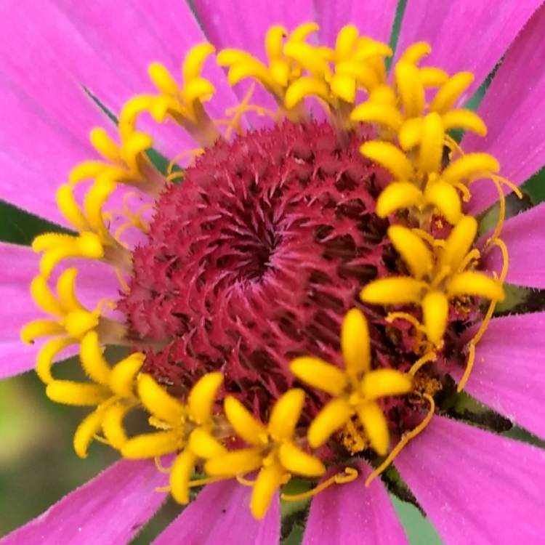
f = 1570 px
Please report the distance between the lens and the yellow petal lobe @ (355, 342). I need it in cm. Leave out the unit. 8.1
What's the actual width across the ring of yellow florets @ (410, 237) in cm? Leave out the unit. 2.9
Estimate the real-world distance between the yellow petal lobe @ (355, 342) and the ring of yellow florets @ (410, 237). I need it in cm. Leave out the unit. 0.7
